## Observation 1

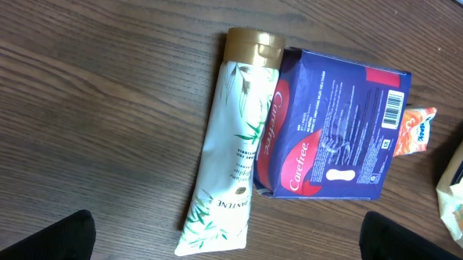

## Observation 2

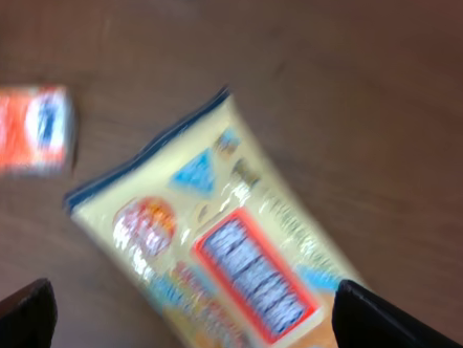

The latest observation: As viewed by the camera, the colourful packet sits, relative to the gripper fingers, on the left.
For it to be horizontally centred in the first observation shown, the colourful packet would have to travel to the left.
